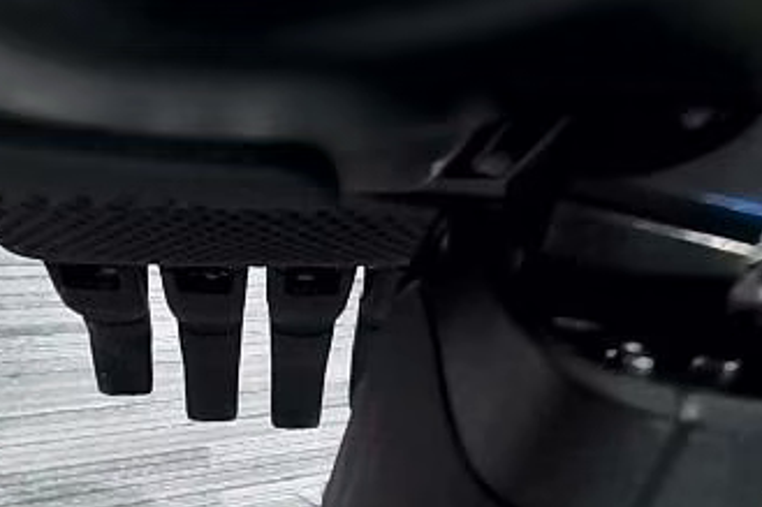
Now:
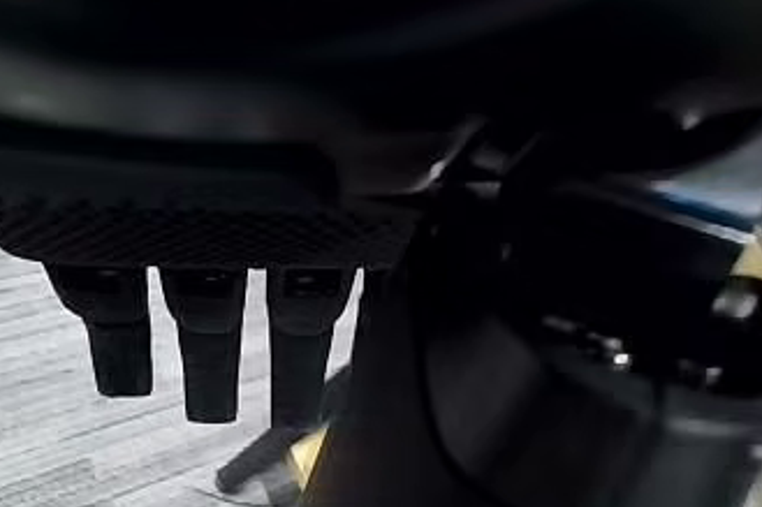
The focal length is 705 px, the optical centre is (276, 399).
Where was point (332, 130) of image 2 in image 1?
on the gripper
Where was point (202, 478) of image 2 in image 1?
[310, 488]
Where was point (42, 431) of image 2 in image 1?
[169, 413]
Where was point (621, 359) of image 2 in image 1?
on the gripper
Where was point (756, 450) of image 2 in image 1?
on the gripper
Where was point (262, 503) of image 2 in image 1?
out of view
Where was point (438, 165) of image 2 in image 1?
on the gripper
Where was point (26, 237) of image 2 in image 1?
on the gripper
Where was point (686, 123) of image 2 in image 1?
on the gripper
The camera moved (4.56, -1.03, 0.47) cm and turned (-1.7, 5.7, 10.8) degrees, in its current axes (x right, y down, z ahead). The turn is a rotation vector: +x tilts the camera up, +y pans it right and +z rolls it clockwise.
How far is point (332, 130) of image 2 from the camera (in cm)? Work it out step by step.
Match in image 1: it moves with the camera, so can't triangulate
Estimated depth ≈ 5.4 cm
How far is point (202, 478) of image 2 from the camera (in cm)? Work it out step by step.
Match in image 1: (310, 488)
Lens distortion: small
Corrected for the turn = (310, 488) rotated by (1.7, -5.7, -10.8) degrees = (254, 466)
Disparity in x = 254 − 202 = 52 px
Pixels from centre = 254 − 276 = -22 px
Depth = (focal length × move right − pixels from centre × move ahead) ÷ disparity = (705 × 4.56 − (-22) × 0.47) ÷ 52 = (3214.8 − (-10.34)) ÷ 52 = 3225.14 ÷ 52 = 62.0 cm
